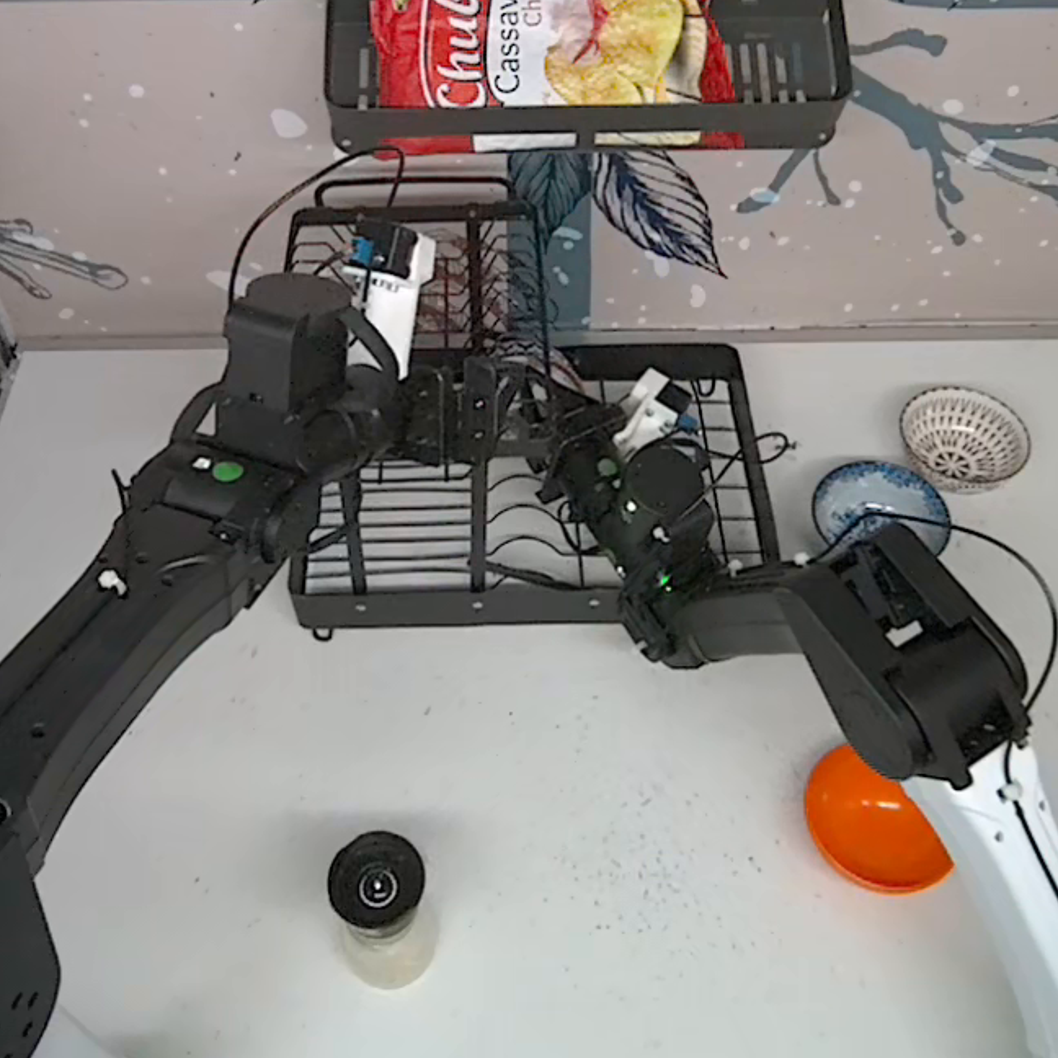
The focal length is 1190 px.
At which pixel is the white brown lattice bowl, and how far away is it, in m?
(967, 440), 1.134 m
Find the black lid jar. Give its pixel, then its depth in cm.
(376, 879), 76.1 cm
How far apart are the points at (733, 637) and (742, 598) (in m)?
0.047
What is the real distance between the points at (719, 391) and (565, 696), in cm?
37.5
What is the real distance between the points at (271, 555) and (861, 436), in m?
0.723
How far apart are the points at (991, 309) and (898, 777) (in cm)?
75.6
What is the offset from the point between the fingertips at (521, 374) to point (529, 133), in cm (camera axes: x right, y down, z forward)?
0.5, -18.4, -9.3
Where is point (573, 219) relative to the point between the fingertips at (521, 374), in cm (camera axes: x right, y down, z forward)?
5.6, -16.6, 17.7
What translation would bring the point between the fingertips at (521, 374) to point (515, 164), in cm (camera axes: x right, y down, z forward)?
-0.4, -21.2, 13.3
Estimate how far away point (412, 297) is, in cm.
73.5
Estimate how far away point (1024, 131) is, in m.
1.123
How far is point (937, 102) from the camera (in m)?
1.105
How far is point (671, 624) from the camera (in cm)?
87.6
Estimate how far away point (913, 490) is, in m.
1.062
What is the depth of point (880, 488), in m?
1.068
